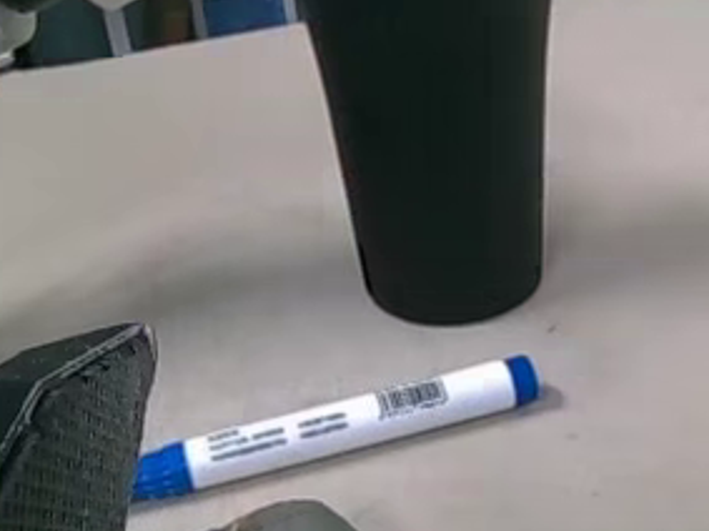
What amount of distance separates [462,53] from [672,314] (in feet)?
0.357

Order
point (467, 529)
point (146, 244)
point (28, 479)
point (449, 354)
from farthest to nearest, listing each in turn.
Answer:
point (146, 244), point (449, 354), point (467, 529), point (28, 479)

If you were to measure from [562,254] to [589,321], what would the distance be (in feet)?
0.163

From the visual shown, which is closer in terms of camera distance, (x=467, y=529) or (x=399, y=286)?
(x=467, y=529)

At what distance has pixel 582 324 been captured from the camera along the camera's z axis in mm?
316

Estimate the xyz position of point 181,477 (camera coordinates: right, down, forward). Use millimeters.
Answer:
(-46, 56, 265)

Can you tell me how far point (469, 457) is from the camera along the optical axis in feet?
0.871

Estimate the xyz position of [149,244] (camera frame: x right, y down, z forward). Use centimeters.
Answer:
(-8.5, -0.9, 41.9)

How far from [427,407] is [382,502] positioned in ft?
0.110

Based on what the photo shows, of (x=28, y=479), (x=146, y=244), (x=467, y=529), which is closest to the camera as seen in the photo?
(x=28, y=479)

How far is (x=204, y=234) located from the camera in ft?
1.374

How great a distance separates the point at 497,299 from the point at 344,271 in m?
0.069

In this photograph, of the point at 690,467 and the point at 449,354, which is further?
the point at 449,354

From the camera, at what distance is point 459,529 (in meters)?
0.241

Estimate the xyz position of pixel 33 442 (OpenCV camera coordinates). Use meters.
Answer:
(-0.023, 0.013, 0.073)

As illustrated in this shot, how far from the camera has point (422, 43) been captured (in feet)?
0.915

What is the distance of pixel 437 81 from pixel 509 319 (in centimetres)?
8.6

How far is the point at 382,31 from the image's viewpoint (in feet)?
0.911

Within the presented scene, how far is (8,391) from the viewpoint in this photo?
0.254 ft

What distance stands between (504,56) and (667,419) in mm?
114

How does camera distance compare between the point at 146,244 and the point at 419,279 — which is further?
the point at 146,244

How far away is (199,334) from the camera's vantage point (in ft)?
1.135

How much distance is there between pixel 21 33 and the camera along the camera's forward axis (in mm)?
303
